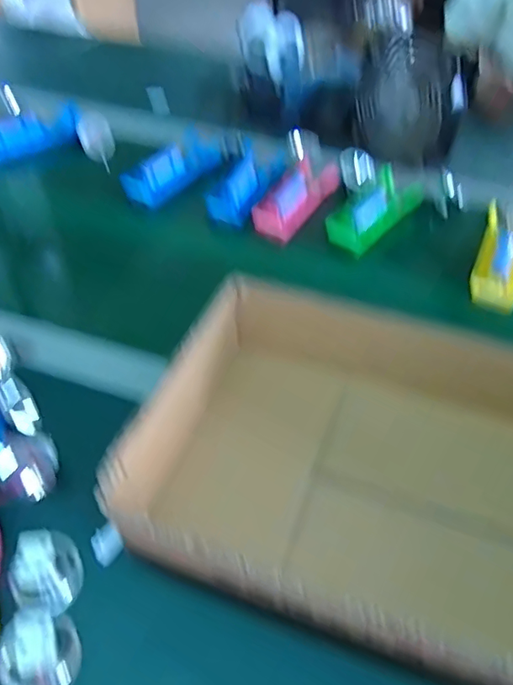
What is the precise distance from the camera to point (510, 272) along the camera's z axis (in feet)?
1.853

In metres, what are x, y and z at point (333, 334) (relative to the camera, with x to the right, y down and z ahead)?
(0.066, -0.007, 0.461)

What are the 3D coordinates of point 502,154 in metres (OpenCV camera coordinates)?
(0.355, -0.271, 0.775)

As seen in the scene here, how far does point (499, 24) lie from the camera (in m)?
0.912

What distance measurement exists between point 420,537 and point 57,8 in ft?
8.440

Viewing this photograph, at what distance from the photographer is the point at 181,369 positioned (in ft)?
1.223

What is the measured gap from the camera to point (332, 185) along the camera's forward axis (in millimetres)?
694

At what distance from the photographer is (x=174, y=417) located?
37.9 centimetres

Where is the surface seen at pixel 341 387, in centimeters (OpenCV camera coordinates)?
(7.0, 3.7, 44.2)

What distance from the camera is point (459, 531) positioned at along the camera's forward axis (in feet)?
1.320

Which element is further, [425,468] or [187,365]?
[425,468]

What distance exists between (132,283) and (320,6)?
1.040 meters

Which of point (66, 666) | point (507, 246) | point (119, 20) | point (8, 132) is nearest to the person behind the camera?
point (66, 666)

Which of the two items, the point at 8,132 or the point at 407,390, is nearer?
the point at 407,390

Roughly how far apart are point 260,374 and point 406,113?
475 mm

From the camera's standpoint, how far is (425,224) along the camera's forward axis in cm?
70.7

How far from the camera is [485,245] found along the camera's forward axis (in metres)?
0.587

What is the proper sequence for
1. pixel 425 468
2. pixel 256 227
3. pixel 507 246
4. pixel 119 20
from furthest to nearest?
pixel 119 20 → pixel 256 227 → pixel 507 246 → pixel 425 468

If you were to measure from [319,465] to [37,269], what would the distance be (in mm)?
919

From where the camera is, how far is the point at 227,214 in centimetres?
65.3

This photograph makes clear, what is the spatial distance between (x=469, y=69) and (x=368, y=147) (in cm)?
16.2

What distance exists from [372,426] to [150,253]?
1.441 m
